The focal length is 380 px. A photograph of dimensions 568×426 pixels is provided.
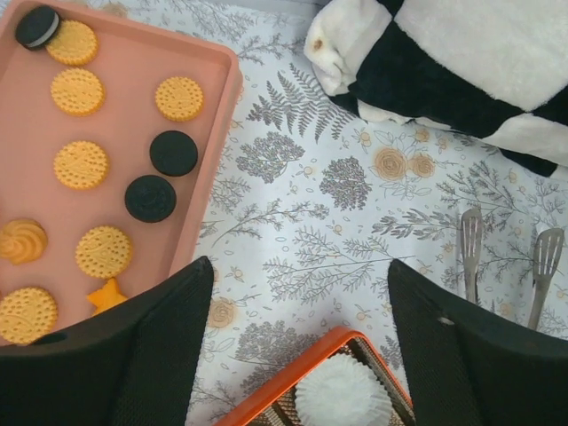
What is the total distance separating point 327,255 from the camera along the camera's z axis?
1.346 feet

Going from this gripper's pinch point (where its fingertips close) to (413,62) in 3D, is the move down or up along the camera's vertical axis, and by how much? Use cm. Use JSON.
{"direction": "up", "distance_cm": 15.8}

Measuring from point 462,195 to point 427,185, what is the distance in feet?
0.152

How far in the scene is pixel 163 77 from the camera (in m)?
0.413

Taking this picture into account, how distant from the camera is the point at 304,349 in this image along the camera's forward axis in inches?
15.27

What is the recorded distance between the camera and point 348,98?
43.8 centimetres

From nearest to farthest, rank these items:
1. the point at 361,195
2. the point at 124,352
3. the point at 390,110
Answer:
the point at 124,352 → the point at 390,110 → the point at 361,195

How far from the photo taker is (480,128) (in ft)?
1.230

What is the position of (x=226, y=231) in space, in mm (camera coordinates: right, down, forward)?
(-59, 19, 403)

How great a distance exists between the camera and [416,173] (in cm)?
44.2

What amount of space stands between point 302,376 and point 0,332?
0.857ft

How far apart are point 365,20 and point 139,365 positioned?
0.365 m

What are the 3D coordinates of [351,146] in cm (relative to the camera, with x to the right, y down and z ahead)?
(7.9, -7.6, 43.8)

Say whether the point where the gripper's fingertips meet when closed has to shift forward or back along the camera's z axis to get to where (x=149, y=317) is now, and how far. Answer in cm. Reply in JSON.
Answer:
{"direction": "back", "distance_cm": 5.7}

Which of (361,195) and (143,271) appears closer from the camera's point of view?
(143,271)

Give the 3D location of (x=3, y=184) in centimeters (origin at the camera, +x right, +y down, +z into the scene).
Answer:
(-26.4, -2.7, 37.5)

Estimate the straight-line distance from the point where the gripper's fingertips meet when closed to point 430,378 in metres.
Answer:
0.064

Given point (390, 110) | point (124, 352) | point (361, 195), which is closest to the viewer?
point (124, 352)

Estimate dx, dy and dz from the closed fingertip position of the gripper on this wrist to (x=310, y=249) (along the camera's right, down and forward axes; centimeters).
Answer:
(2.2, 1.9, 26.1)

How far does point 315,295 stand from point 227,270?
3.74 inches

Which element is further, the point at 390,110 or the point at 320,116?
the point at 320,116

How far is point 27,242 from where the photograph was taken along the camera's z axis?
353mm

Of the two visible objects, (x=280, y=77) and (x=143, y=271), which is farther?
(x=280, y=77)

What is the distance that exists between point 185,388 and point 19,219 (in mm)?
330

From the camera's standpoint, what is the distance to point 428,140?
452 mm

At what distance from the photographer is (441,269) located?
422 millimetres

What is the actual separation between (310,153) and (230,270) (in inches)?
6.14
